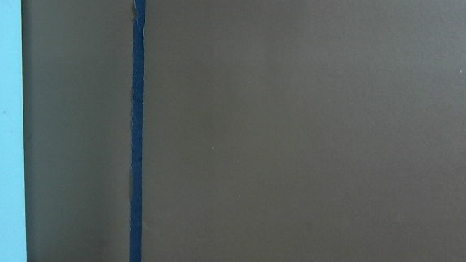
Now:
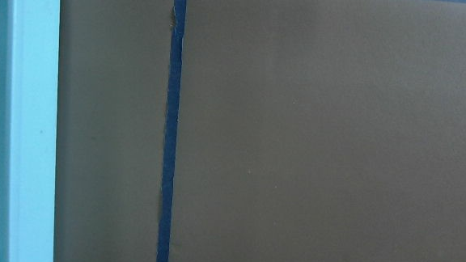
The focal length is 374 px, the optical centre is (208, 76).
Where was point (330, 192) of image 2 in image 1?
[289, 163]
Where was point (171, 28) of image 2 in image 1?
[133, 19]
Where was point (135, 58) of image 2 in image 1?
[101, 48]
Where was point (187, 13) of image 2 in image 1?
[146, 5]
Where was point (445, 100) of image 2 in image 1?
[388, 73]
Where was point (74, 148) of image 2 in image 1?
[49, 134]
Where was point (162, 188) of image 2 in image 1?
[132, 167]
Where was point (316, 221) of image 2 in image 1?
[278, 191]
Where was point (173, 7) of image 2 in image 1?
[133, 0]
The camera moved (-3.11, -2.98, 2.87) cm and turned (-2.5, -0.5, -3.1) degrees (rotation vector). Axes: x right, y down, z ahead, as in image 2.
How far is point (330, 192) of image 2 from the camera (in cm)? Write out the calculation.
Same point in image 1: (289, 163)
Lens distortion: small
Corrected for the turn = (289, 163) rotated by (2.5, 0.5, 3.1) degrees = (287, 150)
Disparity in x = 287 - 330 = -43 px
Pixels from centre = 287 - 208 = 79 px
Depth = (focal length * move right - pixels from centre * move ahead) / disparity = (374 * (-3.11) - 79 * 2.87) / (-43) = (-1163.14 - 226.73) / (-43) = -1389.87 / (-43) = 32.3 cm
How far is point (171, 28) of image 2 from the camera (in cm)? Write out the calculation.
Same point in image 1: (133, 19)
Lens distortion: small
Corrected for the turn = (133, 19) rotated by (2.5, 0.5, 3.1) degrees = (139, -2)
Disparity in x = 139 - 171 = -32 px
Pixels from centre = 139 - 208 = -69 px
Depth = (focal length * move right - pixels from centre * move ahead) / disparity = (374 * (-3.11) - (-69) * 2.87) / (-32) = (-1163.14 - (-198.03)) / (-32) = -965.11 / (-32) = 30.2 cm
